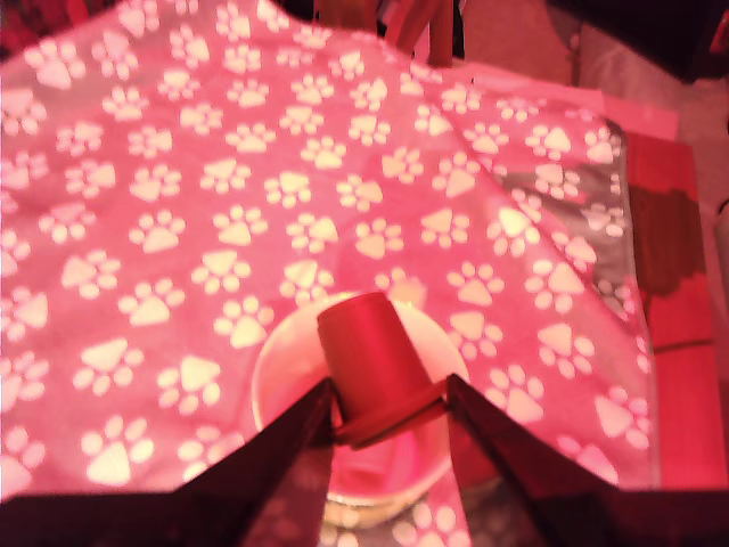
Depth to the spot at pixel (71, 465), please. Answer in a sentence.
The image puts the spot at pixel (71, 465) at a depth of 9.5 inches.
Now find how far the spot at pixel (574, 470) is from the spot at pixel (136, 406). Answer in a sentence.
The Euclidean distance from the spot at pixel (136, 406) to the spot at pixel (574, 470) measures 9.3 inches.
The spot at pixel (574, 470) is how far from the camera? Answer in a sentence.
The scene depth at the spot at pixel (574, 470) is 3.2 inches.
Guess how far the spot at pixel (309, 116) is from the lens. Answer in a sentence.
Judging by eye, the spot at pixel (309, 116) is 15.7 inches from the camera.
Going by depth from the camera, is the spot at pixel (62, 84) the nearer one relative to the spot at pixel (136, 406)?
No
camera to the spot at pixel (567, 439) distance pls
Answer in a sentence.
The image puts the spot at pixel (567, 439) at a depth of 10.4 inches.
